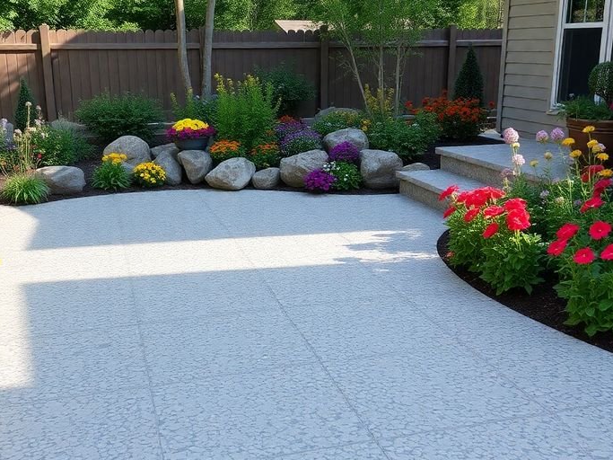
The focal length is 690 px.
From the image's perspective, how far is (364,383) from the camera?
3356 mm

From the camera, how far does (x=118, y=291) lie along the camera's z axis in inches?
184

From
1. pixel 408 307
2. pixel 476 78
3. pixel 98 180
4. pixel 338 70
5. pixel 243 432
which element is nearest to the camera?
pixel 243 432

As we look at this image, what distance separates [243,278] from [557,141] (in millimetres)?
2540

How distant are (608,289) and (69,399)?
2.80 metres

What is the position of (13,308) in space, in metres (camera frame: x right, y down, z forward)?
(-1.86, 0.50, 4.34)

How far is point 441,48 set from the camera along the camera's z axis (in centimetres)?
1297

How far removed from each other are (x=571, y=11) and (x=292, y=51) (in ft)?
18.4

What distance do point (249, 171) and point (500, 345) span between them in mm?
4930

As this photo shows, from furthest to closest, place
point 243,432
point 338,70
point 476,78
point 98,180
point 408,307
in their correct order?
1. point 338,70
2. point 476,78
3. point 98,180
4. point 408,307
5. point 243,432

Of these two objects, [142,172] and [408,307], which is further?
[142,172]

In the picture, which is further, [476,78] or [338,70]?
[338,70]

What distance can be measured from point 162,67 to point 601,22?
6984 mm

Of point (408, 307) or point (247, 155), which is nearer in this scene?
point (408, 307)

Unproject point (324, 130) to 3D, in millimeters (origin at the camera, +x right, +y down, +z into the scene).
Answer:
(241, -1342, 9379)

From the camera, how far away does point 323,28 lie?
487 inches

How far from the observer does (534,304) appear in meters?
4.41

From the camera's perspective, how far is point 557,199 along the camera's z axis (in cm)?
450

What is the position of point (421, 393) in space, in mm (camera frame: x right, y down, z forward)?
(537, 763, 3258)

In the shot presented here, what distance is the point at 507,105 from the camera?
916 centimetres

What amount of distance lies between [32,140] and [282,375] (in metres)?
6.38

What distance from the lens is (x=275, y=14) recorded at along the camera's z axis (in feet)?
79.1

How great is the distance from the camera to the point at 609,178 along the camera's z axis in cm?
580
